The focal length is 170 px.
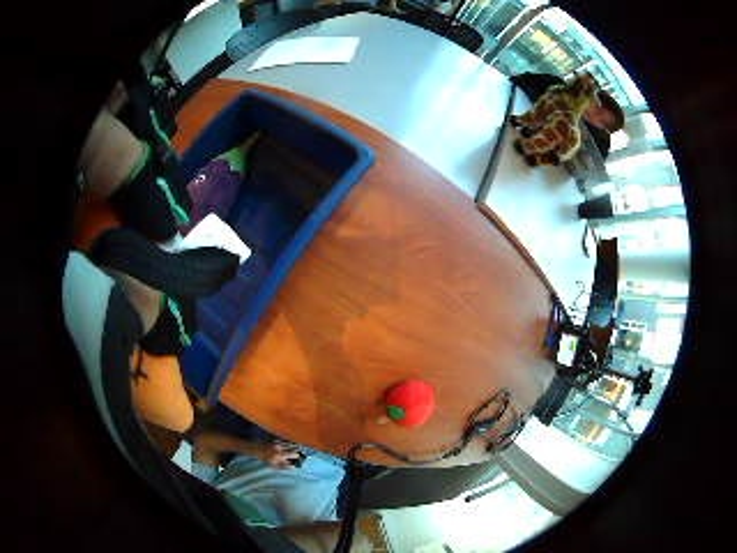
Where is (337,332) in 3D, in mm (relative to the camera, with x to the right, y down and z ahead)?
(-55, 100, 249)

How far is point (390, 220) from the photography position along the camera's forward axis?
26.3cm

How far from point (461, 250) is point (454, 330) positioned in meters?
0.147

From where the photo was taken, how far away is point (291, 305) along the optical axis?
23.8 centimetres

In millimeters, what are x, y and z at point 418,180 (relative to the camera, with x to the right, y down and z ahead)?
(75, -145, 272)

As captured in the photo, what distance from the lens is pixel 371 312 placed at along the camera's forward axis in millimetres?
258

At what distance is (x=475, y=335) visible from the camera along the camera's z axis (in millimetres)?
300

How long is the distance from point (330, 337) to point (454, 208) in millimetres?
301

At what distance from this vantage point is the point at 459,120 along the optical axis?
0.966ft

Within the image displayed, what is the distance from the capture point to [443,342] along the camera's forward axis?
0.932ft

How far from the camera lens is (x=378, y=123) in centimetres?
26.3

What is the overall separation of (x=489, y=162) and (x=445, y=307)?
336 millimetres

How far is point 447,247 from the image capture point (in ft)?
0.930

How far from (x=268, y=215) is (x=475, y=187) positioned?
374 mm

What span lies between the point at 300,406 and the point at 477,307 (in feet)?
1.228

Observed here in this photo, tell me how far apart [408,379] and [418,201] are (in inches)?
12.11

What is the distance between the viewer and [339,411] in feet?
0.820

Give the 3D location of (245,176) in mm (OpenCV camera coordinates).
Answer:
(-201, -141, 211)
